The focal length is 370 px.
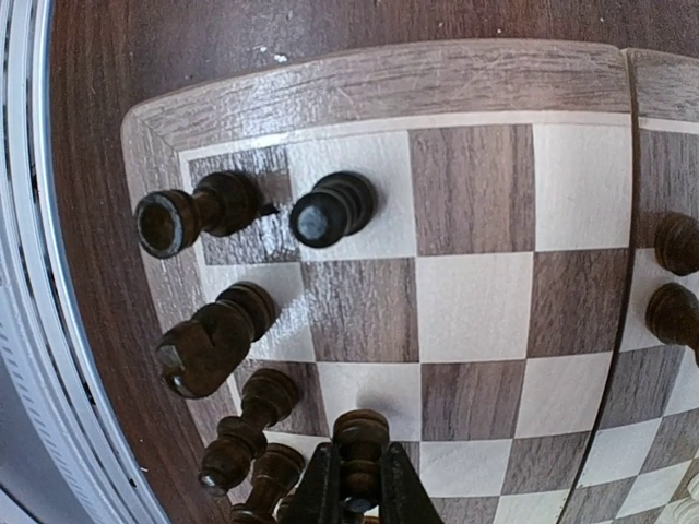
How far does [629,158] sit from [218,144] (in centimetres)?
10.5

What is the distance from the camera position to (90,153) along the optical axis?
0.417ft

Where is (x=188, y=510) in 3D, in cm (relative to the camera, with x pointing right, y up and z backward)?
(-11.2, -16.9, -19.3)

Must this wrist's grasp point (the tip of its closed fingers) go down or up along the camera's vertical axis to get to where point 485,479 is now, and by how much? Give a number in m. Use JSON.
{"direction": "down", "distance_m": 0.022}

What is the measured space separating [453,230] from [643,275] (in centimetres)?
5.6

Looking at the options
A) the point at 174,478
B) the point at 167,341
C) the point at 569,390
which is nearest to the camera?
the point at 167,341

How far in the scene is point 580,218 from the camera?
0.079m

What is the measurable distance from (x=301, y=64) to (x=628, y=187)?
0.086 m

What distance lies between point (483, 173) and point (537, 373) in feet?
0.189

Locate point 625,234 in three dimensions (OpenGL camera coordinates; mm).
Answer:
(69, 6, -77)

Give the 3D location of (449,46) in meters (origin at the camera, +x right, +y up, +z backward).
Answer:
(0.021, 0.048, -0.073)

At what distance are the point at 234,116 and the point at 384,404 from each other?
0.298ft

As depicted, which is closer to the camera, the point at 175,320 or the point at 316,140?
the point at 316,140

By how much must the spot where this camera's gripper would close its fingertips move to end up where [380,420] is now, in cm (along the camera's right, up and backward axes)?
(0.6, 0.9, -0.6)

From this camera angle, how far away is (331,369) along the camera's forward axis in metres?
0.104

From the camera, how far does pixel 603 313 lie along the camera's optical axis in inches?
3.30

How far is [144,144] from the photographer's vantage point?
0.094 meters

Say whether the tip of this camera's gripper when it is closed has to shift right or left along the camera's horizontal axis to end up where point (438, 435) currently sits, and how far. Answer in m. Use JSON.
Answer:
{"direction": "right", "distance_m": 0.024}

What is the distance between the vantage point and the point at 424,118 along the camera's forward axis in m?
0.079

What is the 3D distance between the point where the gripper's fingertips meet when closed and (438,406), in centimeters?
2.7

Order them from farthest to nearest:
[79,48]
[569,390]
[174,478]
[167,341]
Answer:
1. [174,478]
2. [79,48]
3. [569,390]
4. [167,341]

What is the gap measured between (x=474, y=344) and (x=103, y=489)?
1.017 feet

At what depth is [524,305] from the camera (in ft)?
0.288

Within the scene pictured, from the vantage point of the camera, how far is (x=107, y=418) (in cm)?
17.6

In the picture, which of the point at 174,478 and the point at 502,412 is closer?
the point at 502,412

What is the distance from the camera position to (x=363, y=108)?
0.081 metres
